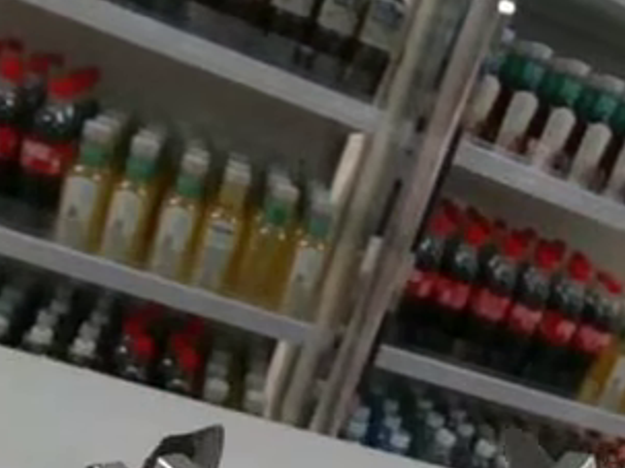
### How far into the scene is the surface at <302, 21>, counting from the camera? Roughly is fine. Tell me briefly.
Close to 42 inches.

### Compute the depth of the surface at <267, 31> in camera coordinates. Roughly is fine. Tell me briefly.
42 inches, roughly.

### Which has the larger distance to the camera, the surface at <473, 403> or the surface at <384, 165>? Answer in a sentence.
The surface at <473, 403> is more distant.

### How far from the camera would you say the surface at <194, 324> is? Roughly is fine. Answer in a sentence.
The depth is 48 inches.

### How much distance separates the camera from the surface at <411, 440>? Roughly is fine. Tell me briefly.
48 inches or so.

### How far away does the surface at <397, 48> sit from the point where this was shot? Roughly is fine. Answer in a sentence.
That's 43 inches.

